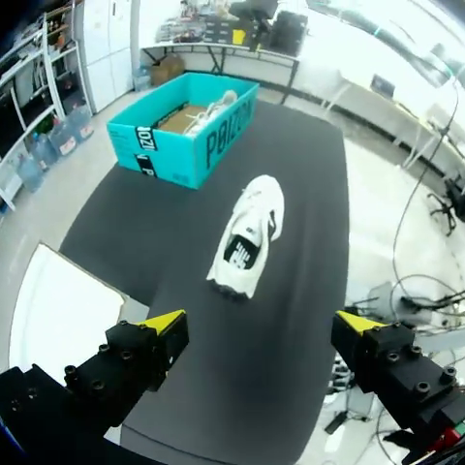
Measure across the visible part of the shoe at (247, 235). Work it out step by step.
Real size ≈ 8.2 cm
Edge pixels: (226, 226), (268, 244)
Apparent size = √((268 − 226)² + (244 − 226)²) = 46 px
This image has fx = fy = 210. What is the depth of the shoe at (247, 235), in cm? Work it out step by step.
Depth = focal length × real size ÷ apparent size = 210 × 8.2 ÷ 46 = 37.4 cm
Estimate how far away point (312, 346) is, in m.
0.36
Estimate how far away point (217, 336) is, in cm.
33.8
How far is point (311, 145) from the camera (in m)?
0.67
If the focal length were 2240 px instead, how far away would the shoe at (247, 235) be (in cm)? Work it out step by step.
Depth = focal length × real size ÷ apparent size = 2240 × 8.2 ÷ 46 = 399.3 cm
